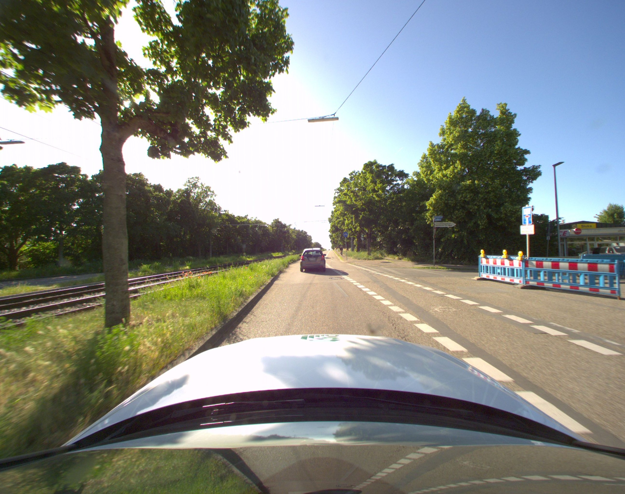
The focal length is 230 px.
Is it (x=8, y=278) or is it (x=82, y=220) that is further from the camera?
(x=82, y=220)

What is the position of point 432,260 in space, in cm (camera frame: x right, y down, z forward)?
(956, 125, 1935)

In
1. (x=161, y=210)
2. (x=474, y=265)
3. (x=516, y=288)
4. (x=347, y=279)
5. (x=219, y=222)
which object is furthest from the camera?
(x=219, y=222)

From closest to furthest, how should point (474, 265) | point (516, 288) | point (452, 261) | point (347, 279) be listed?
point (516, 288) < point (347, 279) < point (474, 265) < point (452, 261)

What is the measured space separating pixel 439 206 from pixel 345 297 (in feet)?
47.6

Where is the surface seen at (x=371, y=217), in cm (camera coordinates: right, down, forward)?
(601, -307, 2581)

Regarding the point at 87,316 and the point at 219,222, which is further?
the point at 219,222

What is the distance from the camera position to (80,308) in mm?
6198

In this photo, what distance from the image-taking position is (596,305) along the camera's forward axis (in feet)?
18.8

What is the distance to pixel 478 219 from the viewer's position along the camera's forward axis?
56.6 ft

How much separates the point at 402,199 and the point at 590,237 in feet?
69.7

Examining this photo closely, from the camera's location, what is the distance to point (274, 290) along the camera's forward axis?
8.41 metres

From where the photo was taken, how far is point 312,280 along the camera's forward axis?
421 inches

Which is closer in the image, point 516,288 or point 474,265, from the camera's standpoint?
point 516,288

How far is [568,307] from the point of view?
5.59m

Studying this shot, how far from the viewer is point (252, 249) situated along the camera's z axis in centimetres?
7935

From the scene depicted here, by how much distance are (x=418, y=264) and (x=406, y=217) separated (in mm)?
7817

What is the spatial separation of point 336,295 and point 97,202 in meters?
30.5

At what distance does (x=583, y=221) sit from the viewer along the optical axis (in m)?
30.1

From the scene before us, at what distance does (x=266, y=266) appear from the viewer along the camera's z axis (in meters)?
14.0

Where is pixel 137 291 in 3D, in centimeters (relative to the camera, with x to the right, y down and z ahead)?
(-739, 185, 964)

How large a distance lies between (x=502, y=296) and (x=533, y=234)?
47.1 ft

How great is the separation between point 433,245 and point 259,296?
17.7 meters
